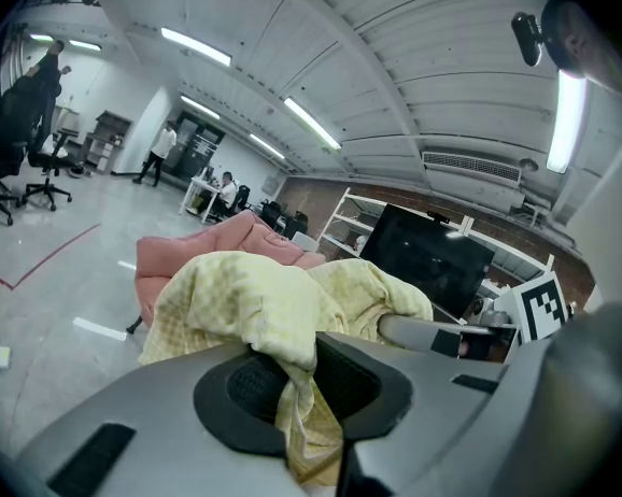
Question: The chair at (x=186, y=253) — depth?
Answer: About 65.6 cm.

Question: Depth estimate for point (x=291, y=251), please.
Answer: I'd say 93.3 cm.

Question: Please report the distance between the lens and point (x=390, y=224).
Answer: Maybe 173.4 cm.

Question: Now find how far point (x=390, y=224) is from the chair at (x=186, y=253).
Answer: ~186.0 cm

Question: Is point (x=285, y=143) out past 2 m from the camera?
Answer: Yes.

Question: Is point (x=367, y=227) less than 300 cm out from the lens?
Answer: Yes.

